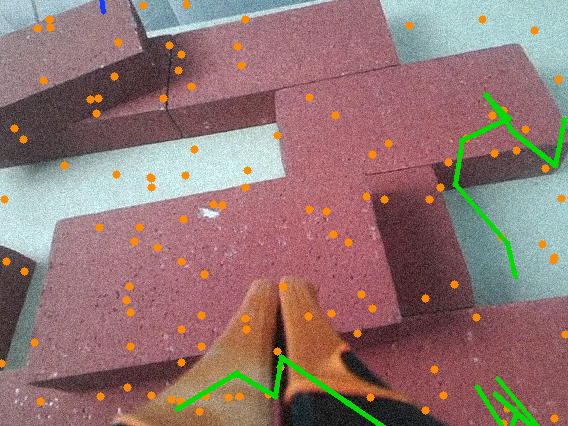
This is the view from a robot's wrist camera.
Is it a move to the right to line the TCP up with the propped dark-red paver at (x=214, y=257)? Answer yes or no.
no

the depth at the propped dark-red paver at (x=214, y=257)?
29.7 cm

